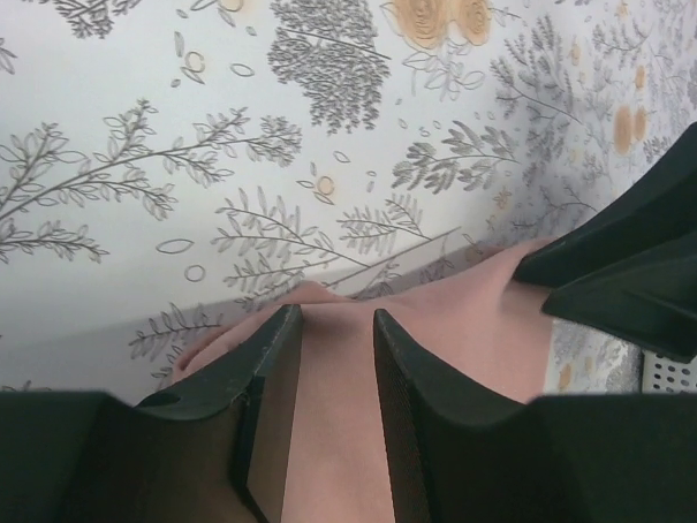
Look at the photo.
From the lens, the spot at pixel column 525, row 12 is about 26.1 cm away.
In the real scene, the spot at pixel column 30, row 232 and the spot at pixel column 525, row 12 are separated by 27.2 cm, point to point.
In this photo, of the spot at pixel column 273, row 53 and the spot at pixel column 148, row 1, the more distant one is the spot at pixel column 273, row 53.
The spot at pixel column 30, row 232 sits 11.6 cm from the camera.
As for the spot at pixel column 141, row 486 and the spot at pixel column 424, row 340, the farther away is the spot at pixel column 424, row 340.
